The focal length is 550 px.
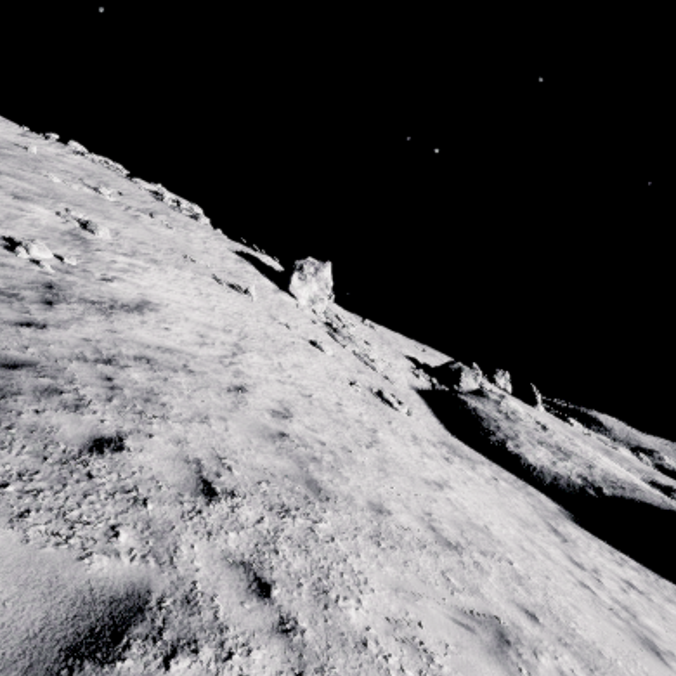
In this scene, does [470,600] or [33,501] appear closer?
[33,501]

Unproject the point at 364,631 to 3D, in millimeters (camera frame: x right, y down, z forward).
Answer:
(164, 2181, 4365)

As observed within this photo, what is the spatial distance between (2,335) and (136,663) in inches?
220

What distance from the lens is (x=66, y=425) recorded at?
5.09 metres

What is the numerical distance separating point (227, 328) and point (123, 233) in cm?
896

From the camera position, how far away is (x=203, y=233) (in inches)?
1404

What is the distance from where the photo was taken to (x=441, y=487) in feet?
39.4

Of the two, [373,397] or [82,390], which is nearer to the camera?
[82,390]

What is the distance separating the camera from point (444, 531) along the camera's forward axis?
28.2 feet

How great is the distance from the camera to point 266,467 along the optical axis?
22.7ft

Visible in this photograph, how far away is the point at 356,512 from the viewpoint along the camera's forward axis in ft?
23.5

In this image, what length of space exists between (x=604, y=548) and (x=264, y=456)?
15.7 metres

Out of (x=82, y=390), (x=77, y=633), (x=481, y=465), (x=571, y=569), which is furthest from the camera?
(x=481, y=465)

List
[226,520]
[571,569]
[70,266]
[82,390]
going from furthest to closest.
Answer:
[70,266] → [571,569] → [82,390] → [226,520]

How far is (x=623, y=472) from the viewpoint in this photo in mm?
31947

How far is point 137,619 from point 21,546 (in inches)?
32.9

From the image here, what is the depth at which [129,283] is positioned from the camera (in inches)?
627

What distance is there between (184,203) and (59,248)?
27077 mm

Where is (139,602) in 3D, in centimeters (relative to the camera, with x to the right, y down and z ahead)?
(-121, 158, 330)

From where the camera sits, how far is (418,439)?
1882 cm

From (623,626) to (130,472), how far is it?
7732 millimetres

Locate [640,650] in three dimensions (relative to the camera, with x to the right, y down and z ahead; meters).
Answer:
(3.78, 3.97, 8.01)

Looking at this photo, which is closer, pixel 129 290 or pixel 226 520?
pixel 226 520
